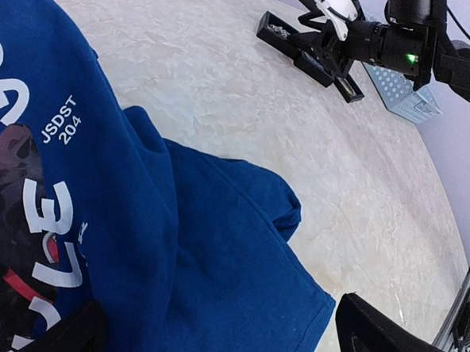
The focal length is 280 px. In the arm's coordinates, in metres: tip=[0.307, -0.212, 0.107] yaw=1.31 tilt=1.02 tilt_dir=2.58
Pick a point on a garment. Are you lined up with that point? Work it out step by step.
Garment: pixel (84, 207)
Spot straight below the gripper: (151, 315)
Gap right in the picture ≈ -0.054 m
Gap up in the picture ≈ 0.050 m
Picture right, in the arm's axes = (cos(yaw), sin(yaw)) = (cos(1.31), sin(1.31)) = (0.258, 0.966)
Picture up, in the arm's axes = (-sin(yaw), cos(yaw)) = (-0.966, 0.258)
Move = gap right · picture right + gap up · picture up = -0.054 · (0.258, 0.966) + 0.050 · (-0.966, 0.258) = (-0.062, -0.039) m
Goal = tip + move = (0.307, -0.212) + (-0.062, -0.039) = (0.245, -0.251) m
Length of the move = √((-0.062)² + (-0.039)²) = 0.073 m
Lined up (within 0.02 m)? 0.073 ≥ 0.02, so no
